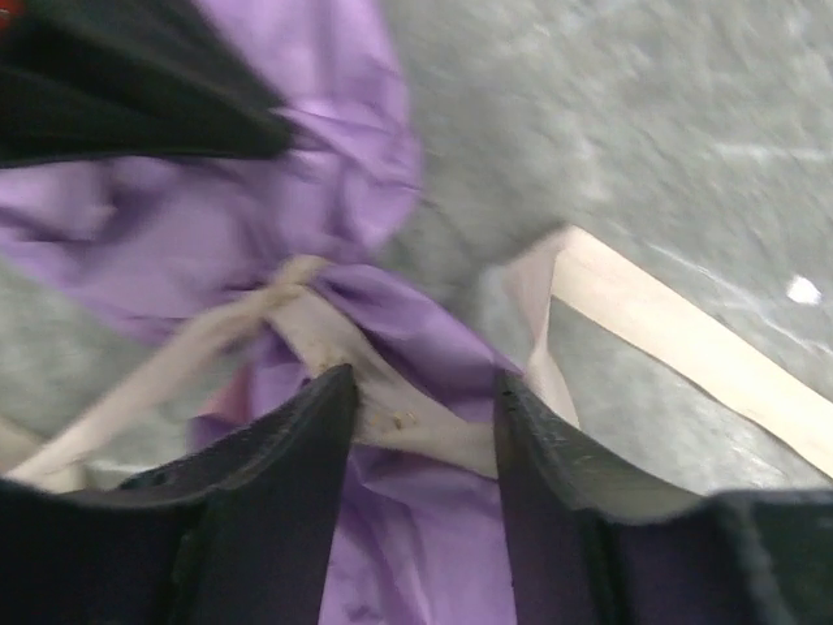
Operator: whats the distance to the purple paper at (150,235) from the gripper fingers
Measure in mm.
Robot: 90 mm, roughly.
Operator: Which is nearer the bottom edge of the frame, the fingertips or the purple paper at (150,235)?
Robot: The fingertips are nearer the bottom of the frame than the purple paper at (150,235).
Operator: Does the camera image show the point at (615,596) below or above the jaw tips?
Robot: The point at (615,596) appears below the jaw tips in the camera image.
